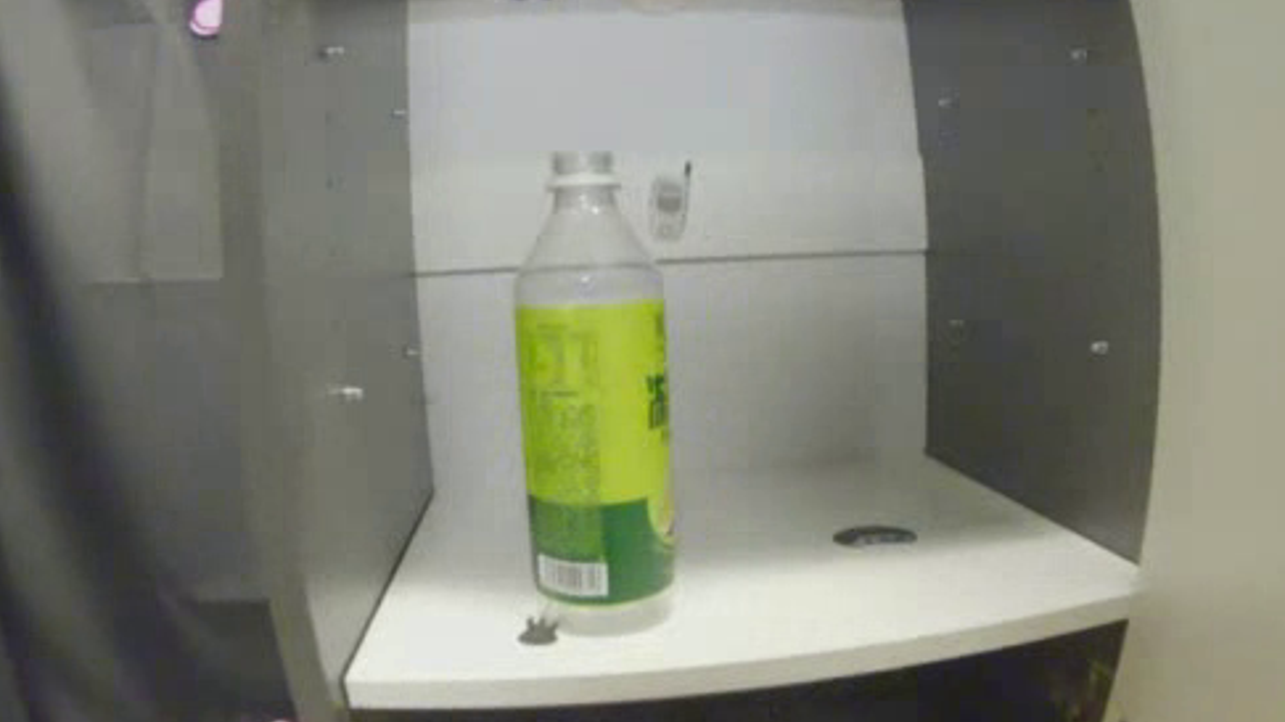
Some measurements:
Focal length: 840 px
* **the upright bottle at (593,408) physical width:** 6.1 centimetres
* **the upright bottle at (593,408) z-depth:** 32.9 centimetres
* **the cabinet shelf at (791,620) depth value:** 35.1 centimetres
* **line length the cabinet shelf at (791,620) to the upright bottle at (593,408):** 14.3 centimetres
